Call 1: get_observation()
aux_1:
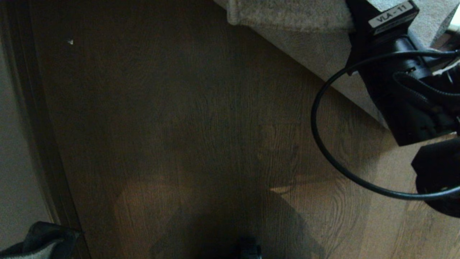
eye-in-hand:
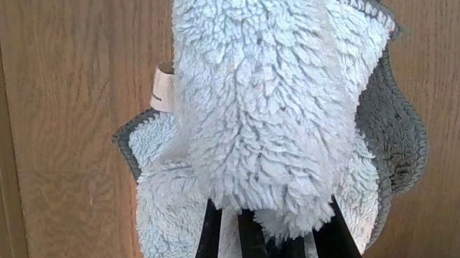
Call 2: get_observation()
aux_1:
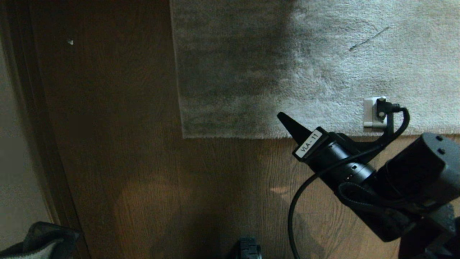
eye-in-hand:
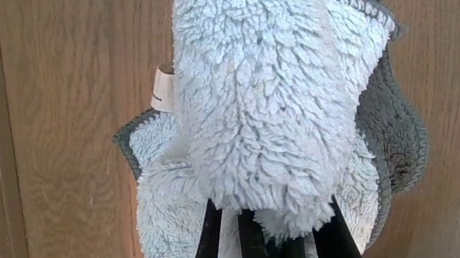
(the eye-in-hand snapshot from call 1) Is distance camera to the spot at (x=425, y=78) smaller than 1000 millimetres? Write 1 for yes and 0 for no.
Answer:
1
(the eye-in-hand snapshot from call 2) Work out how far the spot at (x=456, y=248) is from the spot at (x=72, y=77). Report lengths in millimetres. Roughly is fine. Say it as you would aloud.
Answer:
four hundred eighty-one millimetres
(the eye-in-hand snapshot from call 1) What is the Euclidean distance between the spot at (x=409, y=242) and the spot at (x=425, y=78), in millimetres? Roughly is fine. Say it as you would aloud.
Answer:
one hundred ninety-four millimetres
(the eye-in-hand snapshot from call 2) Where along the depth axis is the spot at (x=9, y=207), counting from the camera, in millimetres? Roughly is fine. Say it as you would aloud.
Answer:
four hundred fifty-two millimetres
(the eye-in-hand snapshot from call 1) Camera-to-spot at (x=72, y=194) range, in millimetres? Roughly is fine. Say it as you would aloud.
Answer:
four hundred fifty-five millimetres
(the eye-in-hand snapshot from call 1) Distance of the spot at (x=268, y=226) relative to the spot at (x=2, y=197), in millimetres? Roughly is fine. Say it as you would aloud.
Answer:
four hundred forty millimetres
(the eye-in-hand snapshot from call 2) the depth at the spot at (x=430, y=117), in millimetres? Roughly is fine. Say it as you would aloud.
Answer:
four hundred forty-one millimetres
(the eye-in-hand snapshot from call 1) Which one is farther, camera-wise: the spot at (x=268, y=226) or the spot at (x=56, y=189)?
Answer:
the spot at (x=56, y=189)
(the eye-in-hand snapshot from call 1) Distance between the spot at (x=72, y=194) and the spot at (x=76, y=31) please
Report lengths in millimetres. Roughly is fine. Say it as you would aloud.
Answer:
one hundred seventy-nine millimetres
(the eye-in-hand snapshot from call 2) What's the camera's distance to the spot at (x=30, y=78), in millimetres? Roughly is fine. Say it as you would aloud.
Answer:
four hundred seventeen millimetres
